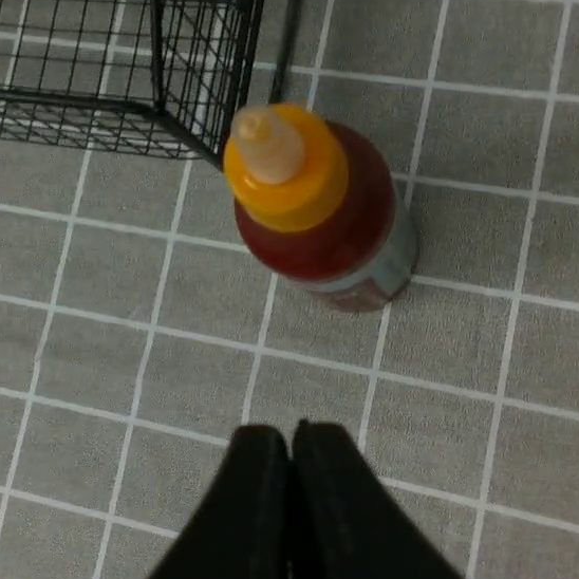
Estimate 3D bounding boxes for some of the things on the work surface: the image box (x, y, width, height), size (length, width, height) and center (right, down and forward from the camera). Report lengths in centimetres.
sauce bottle: [223, 104, 195, 208], [4.5, 4.3, 15.1], [1.6, -1.8, 31.1] cm

